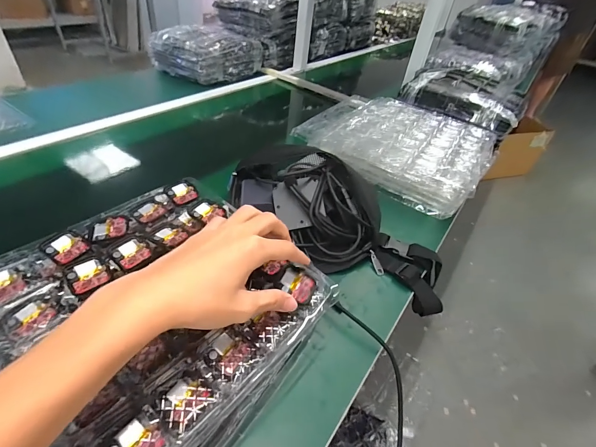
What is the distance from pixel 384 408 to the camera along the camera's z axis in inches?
36.21

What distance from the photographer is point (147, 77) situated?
1046mm

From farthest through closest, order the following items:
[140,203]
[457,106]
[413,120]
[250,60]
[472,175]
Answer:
[250,60] → [457,106] → [413,120] → [472,175] → [140,203]

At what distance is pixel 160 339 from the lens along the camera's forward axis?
0.984 feet

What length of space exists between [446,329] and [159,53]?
142.9 cm

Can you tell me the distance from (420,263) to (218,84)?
34.03 inches

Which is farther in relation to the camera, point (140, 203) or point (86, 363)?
point (140, 203)

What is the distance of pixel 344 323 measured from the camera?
0.410 meters

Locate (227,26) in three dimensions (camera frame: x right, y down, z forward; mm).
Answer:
(-262, -730, 1171)

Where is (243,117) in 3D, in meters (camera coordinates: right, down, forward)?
(-0.222, -0.432, 1.290)

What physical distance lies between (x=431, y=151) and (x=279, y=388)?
499 millimetres

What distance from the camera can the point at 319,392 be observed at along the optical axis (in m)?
0.346

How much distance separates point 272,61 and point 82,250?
1060 millimetres

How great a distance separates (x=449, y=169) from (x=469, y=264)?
124.5 cm

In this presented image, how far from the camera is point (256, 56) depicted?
109.4 centimetres

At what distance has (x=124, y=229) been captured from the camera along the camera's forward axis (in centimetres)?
37.5

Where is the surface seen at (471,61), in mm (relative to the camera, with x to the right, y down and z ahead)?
(637, -595, 1157)

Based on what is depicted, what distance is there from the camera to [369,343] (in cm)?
39.2

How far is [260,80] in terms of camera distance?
1106mm

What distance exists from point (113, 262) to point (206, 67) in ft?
2.638

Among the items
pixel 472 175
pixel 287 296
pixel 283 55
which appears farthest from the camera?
pixel 283 55

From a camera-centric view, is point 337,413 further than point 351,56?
No

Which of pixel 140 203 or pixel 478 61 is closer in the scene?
pixel 140 203
